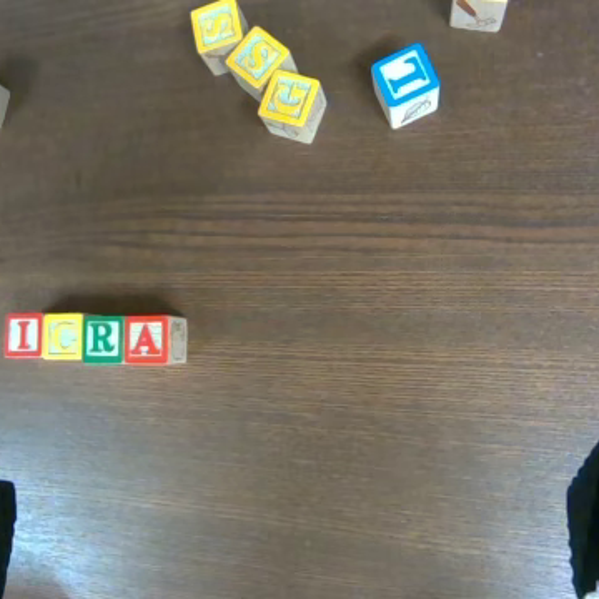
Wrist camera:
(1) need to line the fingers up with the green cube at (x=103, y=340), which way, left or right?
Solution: left
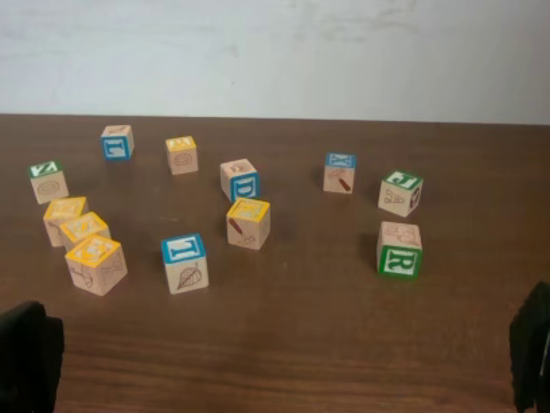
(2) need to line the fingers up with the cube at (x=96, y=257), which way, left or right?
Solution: left
